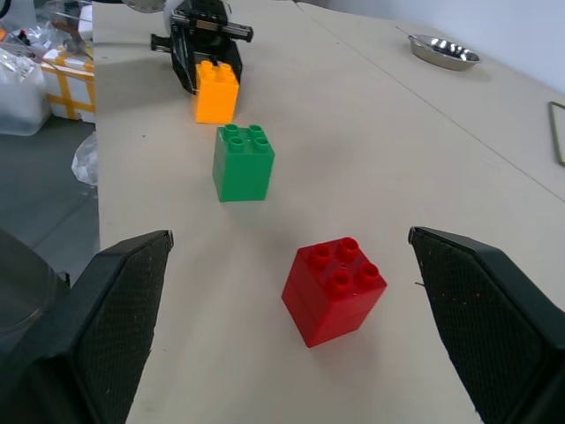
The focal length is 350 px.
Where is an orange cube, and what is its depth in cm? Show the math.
Position in the image: (214, 101)
Edges: (213, 122), (218, 65)
Apparent size = √((218 - 213)² + (122 - 65)²) = 57 px
True size ≈ 4.8 cm
Depth = focal length × true size / apparent size = 350 × 4.8 / 57 = 29.5 cm
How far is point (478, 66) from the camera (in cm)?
68.4
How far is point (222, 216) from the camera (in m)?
0.225
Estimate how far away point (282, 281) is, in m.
0.194
